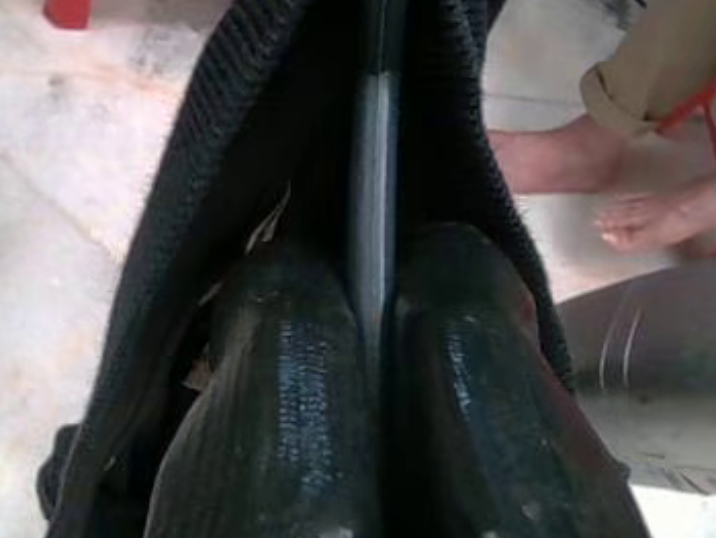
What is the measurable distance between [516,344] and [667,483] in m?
0.342

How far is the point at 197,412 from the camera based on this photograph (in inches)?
2.55

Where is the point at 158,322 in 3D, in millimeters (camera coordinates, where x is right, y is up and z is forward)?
(-23, -6, 93)

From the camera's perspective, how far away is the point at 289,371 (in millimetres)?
63

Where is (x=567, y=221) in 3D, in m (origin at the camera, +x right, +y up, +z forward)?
(0.263, 0.060, 1.059)

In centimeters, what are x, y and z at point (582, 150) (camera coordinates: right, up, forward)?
(27.7, 14.9, 104.1)

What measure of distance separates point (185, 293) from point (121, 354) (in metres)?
0.012

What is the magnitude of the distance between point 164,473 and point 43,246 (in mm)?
887

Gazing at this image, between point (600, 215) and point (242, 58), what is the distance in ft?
3.236

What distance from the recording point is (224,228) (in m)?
0.090

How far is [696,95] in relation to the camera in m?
0.932

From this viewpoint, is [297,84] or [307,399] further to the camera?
[297,84]

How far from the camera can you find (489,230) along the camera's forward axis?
0.094m

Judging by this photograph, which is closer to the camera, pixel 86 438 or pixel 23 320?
pixel 86 438

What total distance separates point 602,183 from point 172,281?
1050 millimetres

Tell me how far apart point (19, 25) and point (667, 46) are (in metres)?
0.767

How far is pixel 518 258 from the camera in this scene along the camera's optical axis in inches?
3.80

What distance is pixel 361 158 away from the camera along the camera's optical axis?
0.082 meters

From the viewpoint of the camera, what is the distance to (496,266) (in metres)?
0.080

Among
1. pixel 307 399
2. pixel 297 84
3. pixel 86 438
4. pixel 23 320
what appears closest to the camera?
pixel 307 399

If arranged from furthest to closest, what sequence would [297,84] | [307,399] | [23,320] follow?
[23,320]
[297,84]
[307,399]

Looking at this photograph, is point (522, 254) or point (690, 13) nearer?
point (522, 254)

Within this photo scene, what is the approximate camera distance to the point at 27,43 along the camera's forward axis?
987 millimetres
